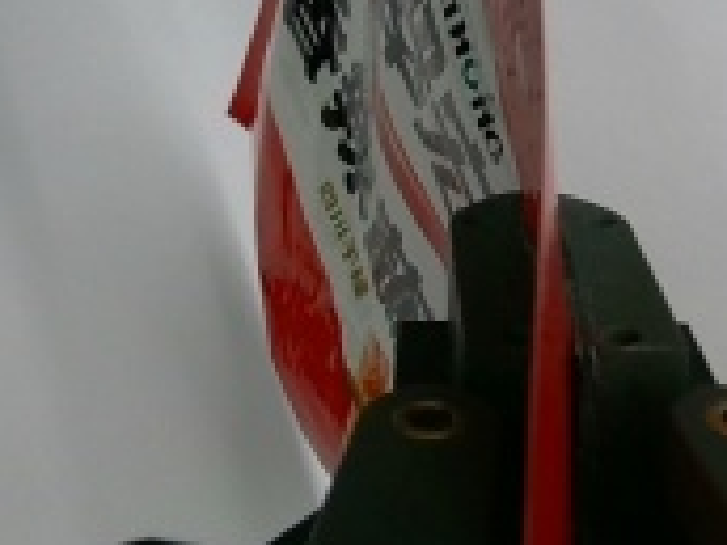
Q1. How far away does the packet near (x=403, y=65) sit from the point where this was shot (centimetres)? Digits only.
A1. 14.9

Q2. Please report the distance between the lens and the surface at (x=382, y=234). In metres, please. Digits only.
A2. 0.173

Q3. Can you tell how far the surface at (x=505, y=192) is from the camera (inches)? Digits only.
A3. 4.4

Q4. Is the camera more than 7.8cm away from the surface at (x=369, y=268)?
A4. Yep.

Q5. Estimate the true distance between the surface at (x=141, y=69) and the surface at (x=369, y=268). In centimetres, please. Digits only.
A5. 20.0

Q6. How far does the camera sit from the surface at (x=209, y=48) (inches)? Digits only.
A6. 14.0

